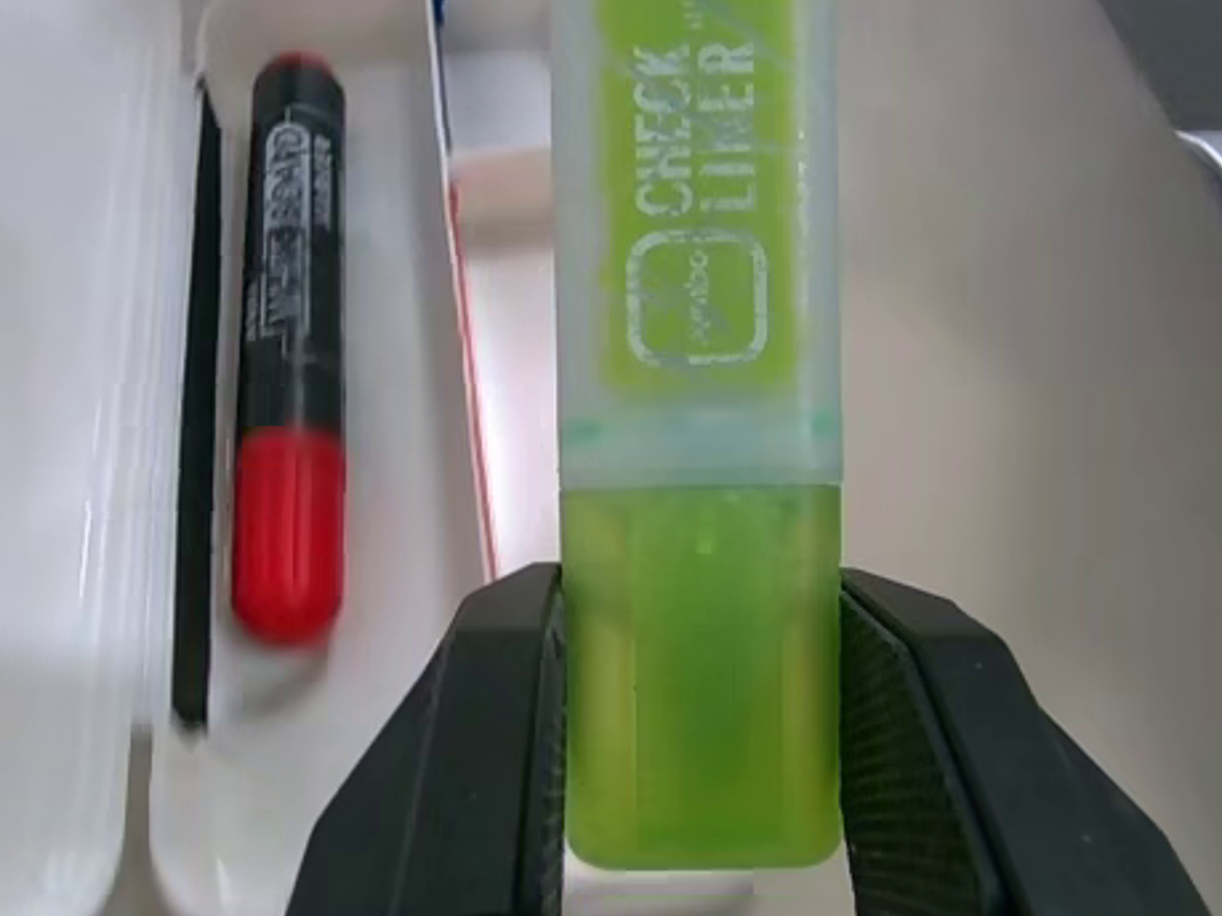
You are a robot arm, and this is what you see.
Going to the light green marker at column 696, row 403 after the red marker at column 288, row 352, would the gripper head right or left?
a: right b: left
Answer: a
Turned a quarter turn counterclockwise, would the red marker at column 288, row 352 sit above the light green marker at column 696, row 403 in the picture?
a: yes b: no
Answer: b
